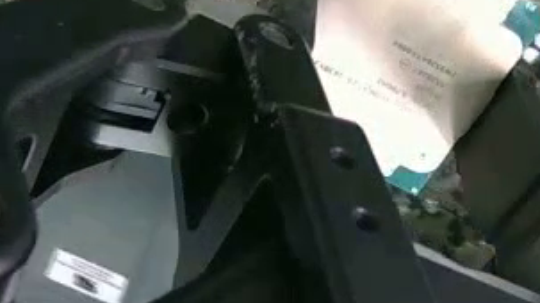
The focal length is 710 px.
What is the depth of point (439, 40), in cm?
14.1
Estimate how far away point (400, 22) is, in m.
0.139
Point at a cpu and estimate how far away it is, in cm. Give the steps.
Position in the image: (416, 61)
Endpoints: (317, 3), (484, 106)
Size in pixels = sqrt((484 - 317)^2 + (106 - 3)^2) = 196 px
Actual size: about 4.1 cm
Distance = focal length * actual size / size in pixels = 710 * 4.1 / 196 = 14.9 cm
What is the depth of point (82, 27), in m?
0.091
